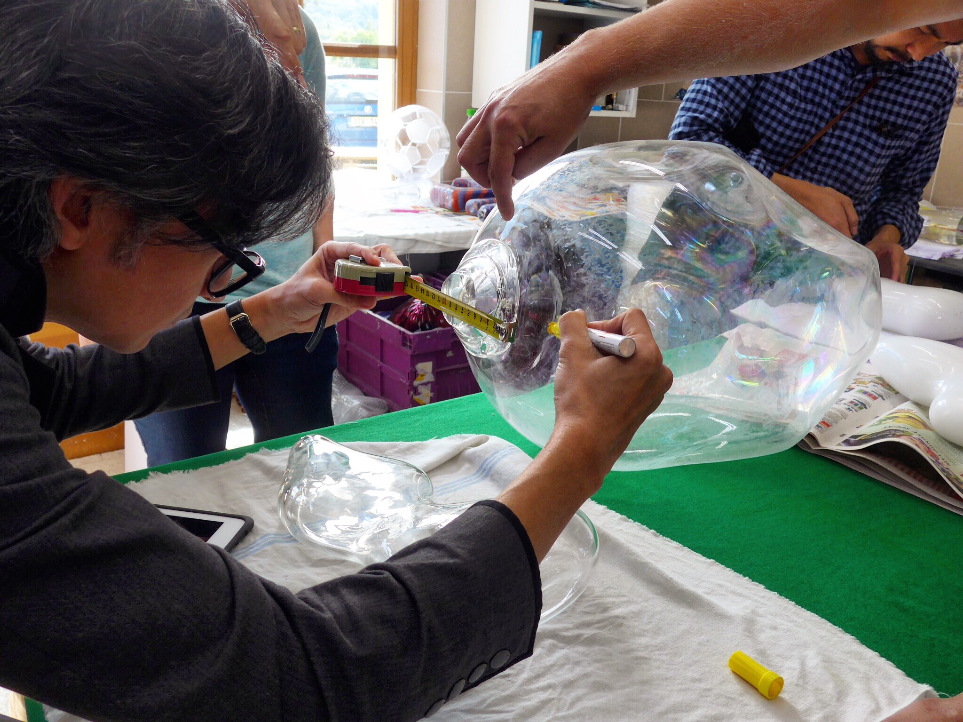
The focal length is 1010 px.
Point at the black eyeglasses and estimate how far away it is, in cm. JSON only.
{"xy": [231, 262], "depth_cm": 80.1}
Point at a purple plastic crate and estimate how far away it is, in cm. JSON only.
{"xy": [402, 360], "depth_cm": 196.7}
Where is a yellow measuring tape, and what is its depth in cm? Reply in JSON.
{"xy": [459, 310], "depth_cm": 96.4}
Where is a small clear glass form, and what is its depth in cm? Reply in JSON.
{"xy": [402, 515], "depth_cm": 98.9}
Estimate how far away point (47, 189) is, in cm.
67.7
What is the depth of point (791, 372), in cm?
97.5
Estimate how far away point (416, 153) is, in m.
2.592
